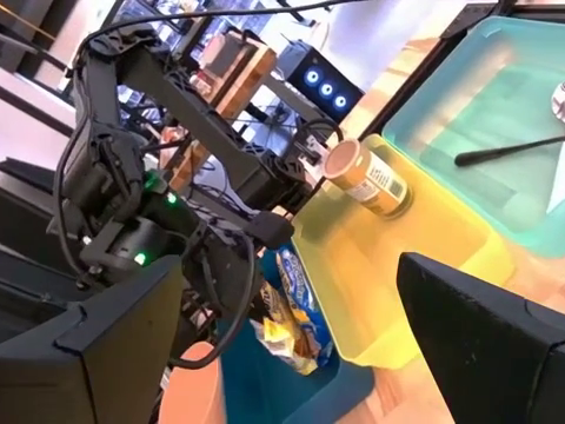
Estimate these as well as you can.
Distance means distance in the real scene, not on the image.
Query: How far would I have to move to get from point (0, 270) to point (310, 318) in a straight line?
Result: 3132 mm
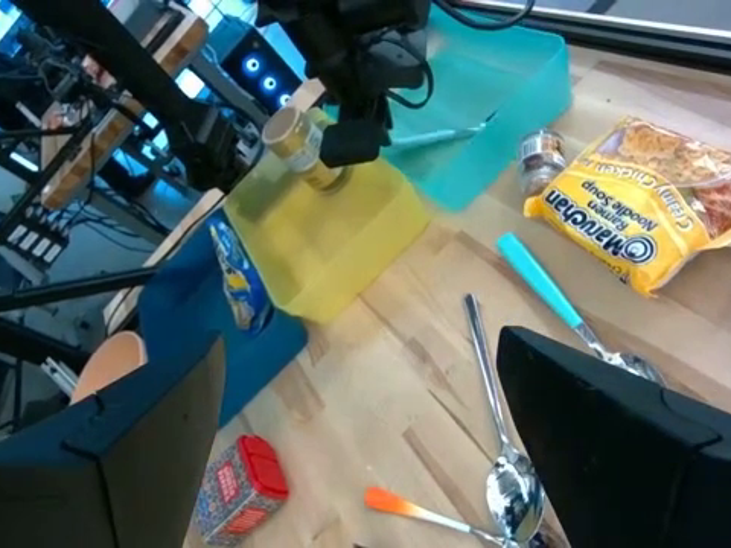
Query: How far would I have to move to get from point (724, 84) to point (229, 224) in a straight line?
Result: 528 mm
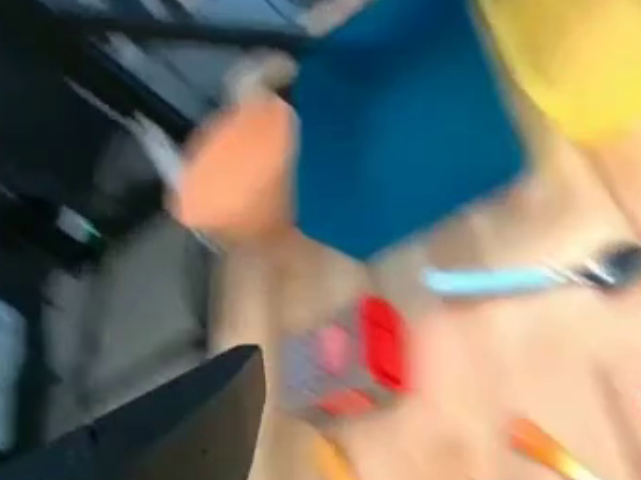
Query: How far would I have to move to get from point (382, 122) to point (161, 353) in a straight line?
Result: 1903 mm
